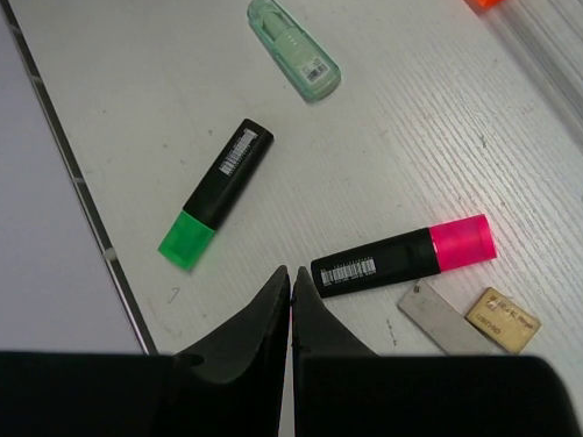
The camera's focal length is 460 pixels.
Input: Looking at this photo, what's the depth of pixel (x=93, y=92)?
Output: Around 350 mm.
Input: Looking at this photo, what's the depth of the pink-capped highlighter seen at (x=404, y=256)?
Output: Around 256 mm.
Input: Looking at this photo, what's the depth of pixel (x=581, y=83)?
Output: Around 256 mm.
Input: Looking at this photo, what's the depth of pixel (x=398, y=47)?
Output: Around 289 mm.
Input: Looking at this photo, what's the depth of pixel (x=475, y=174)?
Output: Around 266 mm.
